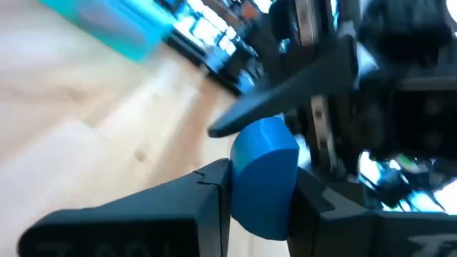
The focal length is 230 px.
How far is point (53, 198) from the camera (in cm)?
16.2
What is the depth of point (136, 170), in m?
0.223
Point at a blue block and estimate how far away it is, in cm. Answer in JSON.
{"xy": [263, 177], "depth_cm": 7.6}
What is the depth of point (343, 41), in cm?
12.5
